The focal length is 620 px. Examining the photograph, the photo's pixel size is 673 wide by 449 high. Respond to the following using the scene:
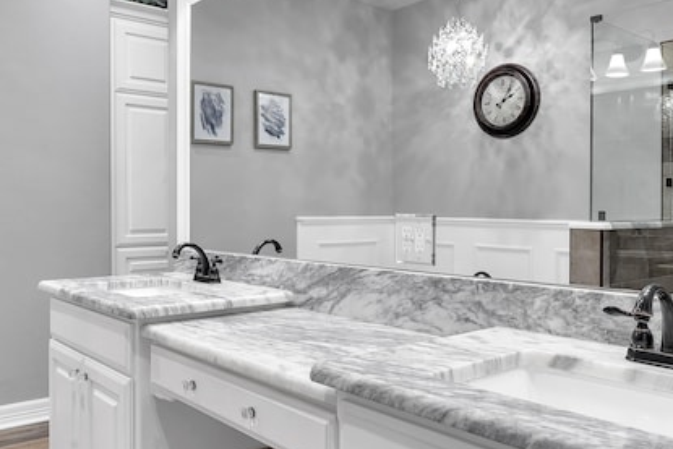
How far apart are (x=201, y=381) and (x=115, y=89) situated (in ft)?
9.22

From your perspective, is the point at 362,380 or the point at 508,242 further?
the point at 508,242

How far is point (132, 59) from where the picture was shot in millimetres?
3906

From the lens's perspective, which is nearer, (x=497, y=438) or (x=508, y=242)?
(x=497, y=438)

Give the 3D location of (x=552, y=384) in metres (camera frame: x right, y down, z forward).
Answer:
(0.42, 0.31, 1.22)

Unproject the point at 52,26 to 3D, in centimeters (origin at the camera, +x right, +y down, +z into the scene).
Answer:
(-162, -113, 354)

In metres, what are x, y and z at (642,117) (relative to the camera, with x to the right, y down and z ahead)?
(0.62, -0.21, 1.26)

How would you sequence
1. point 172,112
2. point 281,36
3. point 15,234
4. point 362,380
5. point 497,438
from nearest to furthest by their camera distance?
point 497,438
point 362,380
point 281,36
point 172,112
point 15,234

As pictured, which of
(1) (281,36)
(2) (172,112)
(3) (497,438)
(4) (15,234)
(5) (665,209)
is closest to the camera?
(3) (497,438)

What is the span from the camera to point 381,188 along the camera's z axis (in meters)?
1.79

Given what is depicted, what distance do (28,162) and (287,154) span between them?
6.72 feet

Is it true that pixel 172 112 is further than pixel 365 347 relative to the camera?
Yes

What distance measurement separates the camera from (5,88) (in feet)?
11.1

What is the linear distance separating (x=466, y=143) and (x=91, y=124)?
2797 mm

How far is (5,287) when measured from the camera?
339cm

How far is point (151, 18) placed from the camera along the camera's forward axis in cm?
401

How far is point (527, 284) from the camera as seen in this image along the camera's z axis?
149cm

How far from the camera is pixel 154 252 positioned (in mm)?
4061

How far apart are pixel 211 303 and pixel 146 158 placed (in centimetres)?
237

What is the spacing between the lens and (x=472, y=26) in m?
1.57

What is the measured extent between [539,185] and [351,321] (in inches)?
27.9

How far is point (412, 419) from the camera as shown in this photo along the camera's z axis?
96 centimetres

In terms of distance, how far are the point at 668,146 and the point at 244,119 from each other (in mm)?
1501
